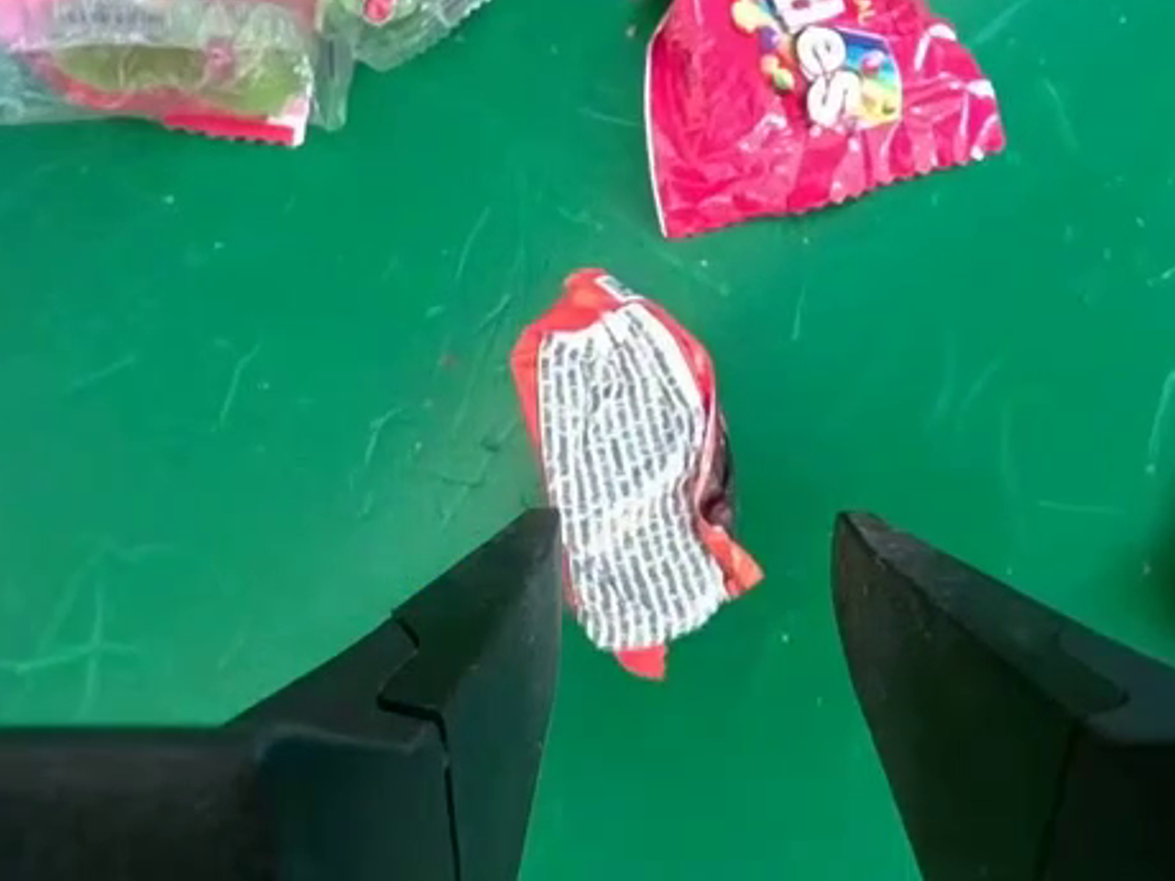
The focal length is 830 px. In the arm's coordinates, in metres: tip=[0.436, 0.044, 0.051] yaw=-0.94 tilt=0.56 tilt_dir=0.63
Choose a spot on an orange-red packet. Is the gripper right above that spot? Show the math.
Orange-red packet: pixel (624, 468)
Spot straight below the gripper: (703, 567)
Offset right in the picture: about -0.013 m
Offset up in the picture: about 0.017 m
Picture right, in the arm's axes = (cos(yaw), sin(yaw)) = (cos(-0.94), sin(-0.94)) = (0.590, -0.808)
Picture up, in the arm's axes = (-sin(yaw), cos(yaw)) = (0.808, 0.590)
Move = offset right * picture right + offset up * picture up = -0.013 * (0.590, -0.808) + 0.017 * (0.808, 0.590) = (0.006, 0.021) m
Target = tip + move = (0.436, 0.044) + (0.006, 0.021) = (0.442, 0.065) m
Length of the move = sqrt(0.006^2 + 0.021^2) = 0.022 m
Lined up (within 0.02 m)? 0.022 >= 0.02, so no
